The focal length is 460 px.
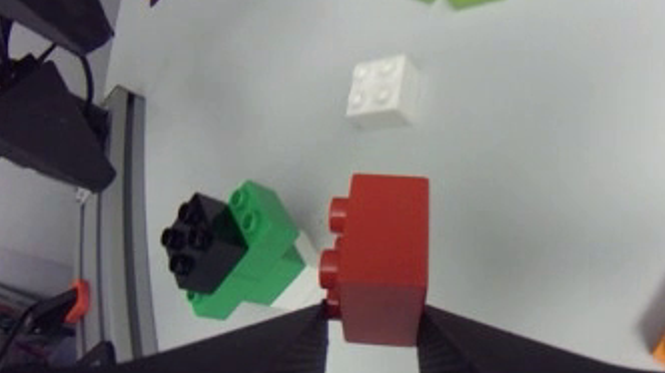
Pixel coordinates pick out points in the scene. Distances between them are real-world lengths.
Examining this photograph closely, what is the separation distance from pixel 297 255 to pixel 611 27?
19.0 centimetres

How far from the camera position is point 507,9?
0.217 metres

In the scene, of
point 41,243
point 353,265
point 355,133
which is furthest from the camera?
point 41,243

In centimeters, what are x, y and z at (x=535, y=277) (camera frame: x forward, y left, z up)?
(17.0, -8.2, -3.7)

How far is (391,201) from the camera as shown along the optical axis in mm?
122

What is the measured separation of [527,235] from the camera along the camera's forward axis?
178 mm

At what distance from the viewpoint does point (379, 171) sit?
23.7cm

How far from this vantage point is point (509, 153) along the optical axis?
0.194m

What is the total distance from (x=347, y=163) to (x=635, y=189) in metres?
0.151

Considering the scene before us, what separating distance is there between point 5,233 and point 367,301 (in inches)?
54.84

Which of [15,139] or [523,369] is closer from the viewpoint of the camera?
[523,369]

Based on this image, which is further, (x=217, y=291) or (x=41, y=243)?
(x=41, y=243)

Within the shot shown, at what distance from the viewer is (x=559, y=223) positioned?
170mm

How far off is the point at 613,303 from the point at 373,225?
106mm

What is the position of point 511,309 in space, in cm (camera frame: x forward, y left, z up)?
(17.3, -7.3, -5.1)

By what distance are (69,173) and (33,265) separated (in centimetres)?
133.0

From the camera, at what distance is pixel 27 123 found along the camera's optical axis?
16.4 cm

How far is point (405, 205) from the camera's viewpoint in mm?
121

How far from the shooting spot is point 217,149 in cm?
34.0

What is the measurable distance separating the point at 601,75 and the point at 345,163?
14.3 centimetres

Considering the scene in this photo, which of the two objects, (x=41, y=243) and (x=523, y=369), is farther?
(x=41, y=243)

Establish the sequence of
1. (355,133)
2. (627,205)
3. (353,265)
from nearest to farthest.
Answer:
(353,265) < (627,205) < (355,133)

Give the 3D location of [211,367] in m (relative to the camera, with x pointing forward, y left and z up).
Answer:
(0.063, 0.019, -0.027)
